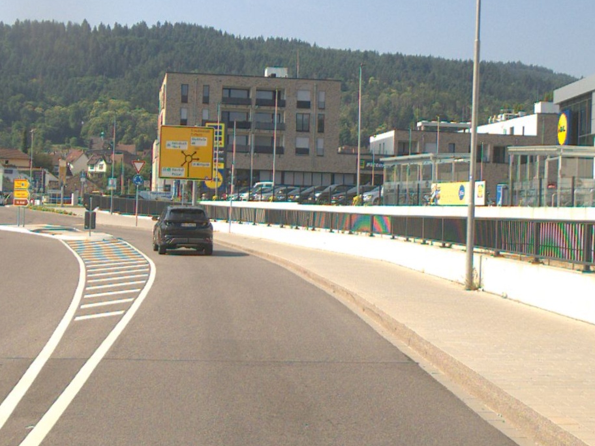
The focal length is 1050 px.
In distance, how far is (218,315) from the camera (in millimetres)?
15296

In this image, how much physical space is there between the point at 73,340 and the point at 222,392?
11.9 ft

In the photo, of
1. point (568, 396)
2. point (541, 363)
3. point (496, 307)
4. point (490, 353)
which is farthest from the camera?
point (496, 307)

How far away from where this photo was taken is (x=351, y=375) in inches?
392

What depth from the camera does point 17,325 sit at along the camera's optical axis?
13457 mm

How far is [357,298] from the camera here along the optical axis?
17.5m

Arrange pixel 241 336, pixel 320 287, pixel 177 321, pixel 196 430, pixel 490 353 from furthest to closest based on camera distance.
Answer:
pixel 320 287, pixel 177 321, pixel 241 336, pixel 490 353, pixel 196 430

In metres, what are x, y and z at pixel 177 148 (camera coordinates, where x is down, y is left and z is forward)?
(-4.00, 6.81, 59.37)

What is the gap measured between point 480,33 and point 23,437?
15.3 metres

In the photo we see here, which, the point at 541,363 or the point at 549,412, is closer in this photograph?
the point at 549,412

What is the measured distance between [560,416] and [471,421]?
672 mm

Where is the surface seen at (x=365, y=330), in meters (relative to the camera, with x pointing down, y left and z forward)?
(1.33, -0.88, 13.78)

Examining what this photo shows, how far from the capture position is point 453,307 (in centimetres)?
1622

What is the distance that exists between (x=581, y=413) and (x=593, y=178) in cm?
3848

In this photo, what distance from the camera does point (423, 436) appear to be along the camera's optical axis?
292 inches

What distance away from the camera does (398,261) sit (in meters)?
30.3

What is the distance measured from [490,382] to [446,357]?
4.90 feet

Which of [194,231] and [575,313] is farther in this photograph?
[194,231]

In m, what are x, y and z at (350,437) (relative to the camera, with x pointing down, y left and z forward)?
(1.40, -0.36, 7.28)

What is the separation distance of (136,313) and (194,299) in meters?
2.71

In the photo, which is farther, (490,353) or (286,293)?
(286,293)

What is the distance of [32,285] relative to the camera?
2030 cm

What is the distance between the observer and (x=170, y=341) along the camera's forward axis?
12.2 metres
